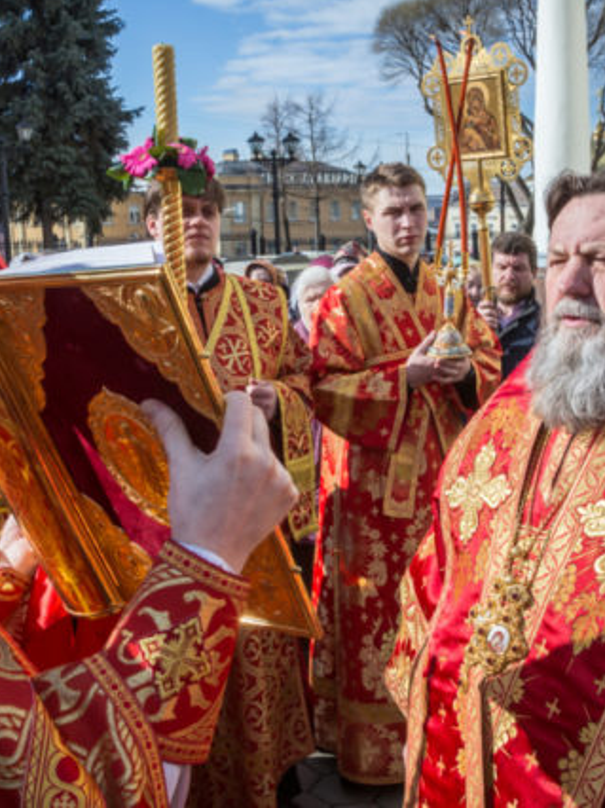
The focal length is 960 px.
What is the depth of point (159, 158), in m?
1.810
